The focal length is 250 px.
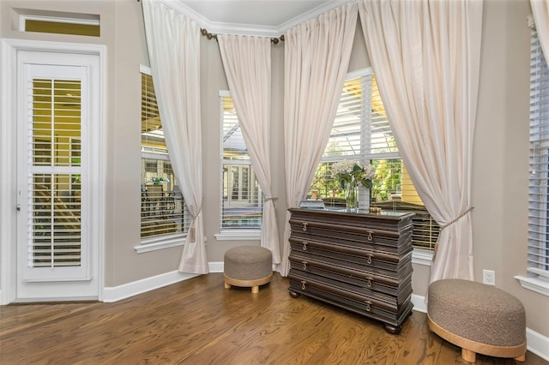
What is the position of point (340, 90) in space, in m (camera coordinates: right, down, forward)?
(0.75, -1.05, 2.89)

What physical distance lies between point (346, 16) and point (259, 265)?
2.94 meters

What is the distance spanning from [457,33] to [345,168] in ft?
4.81

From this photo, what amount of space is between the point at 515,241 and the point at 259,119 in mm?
2858

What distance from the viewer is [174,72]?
9.95 feet

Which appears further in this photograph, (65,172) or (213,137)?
(213,137)

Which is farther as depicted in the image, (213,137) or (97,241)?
(213,137)

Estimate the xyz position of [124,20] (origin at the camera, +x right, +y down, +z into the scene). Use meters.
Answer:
(-1.59, -1.73, 2.70)

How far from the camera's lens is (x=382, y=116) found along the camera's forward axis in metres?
2.72

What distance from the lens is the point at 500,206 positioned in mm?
2080

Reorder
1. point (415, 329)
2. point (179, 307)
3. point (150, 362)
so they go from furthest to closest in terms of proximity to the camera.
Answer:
point (179, 307) → point (415, 329) → point (150, 362)

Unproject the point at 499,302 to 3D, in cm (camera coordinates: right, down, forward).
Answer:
(150, 80, 170)

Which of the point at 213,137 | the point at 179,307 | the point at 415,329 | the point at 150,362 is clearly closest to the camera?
the point at 150,362

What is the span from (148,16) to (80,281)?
296 centimetres

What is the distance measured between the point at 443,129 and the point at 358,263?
140cm

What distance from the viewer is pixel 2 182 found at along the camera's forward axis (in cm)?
251

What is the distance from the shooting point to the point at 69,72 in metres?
2.64

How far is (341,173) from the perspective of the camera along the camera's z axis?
99.1 inches

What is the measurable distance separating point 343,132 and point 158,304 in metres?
2.77

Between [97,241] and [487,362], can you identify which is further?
[97,241]

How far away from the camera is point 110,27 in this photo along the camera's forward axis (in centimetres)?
264

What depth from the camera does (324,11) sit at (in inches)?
118

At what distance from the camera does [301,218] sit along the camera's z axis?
8.90 feet
